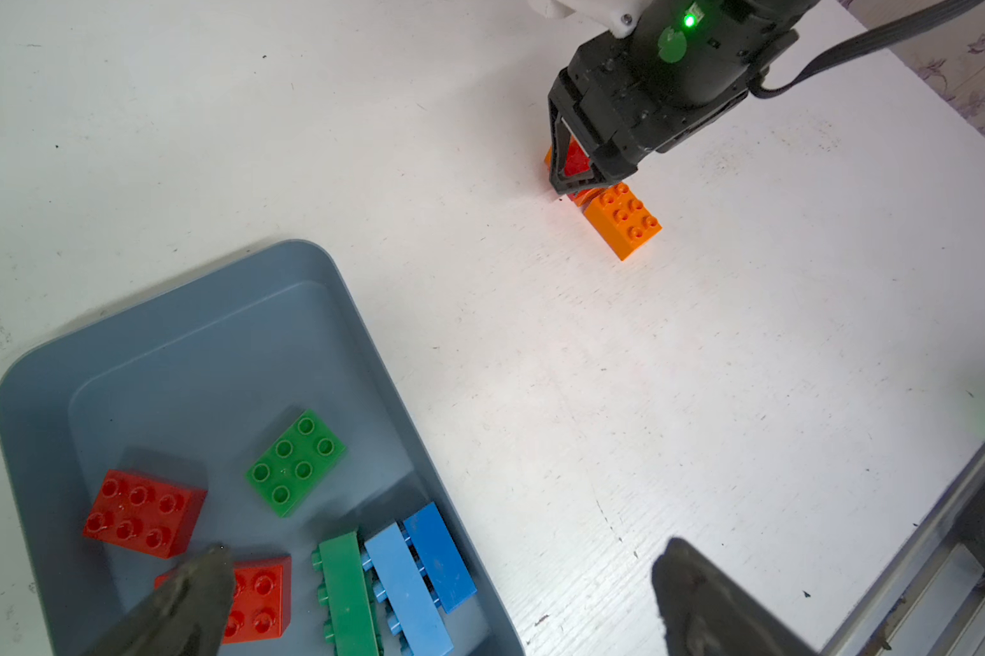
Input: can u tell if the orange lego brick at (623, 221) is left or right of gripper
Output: right
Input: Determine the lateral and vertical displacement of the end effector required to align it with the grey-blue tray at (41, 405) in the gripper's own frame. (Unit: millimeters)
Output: 229 to the left; 62 down
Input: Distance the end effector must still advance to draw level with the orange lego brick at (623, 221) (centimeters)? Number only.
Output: 25.5
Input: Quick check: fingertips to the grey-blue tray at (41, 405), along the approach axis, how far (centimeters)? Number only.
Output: 13.3
